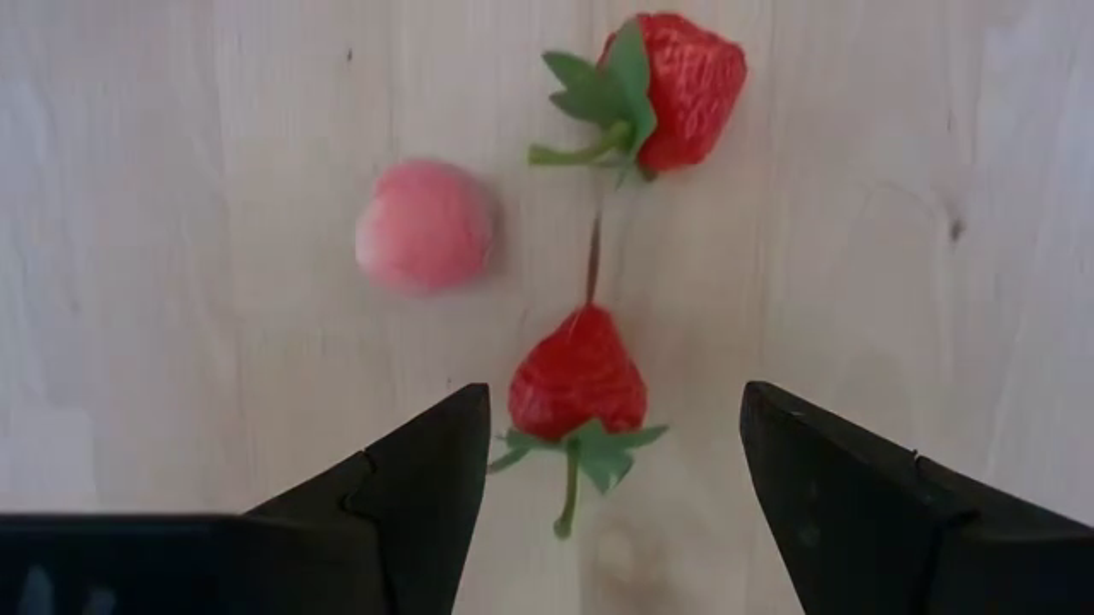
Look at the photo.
To put a marker next to the red strawberry located at (658, 91) on the side farthest from the pale pink fruit located at (423, 222), should it go on the right or left of the red strawberry located at (658, 91) in the photo?
Answer: right
Seen from the reverse side of a transparent slide of this photo, which side of the red strawberry located at (658, 91) is the pale pink fruit located at (423, 222) on: right or left?
Answer: right
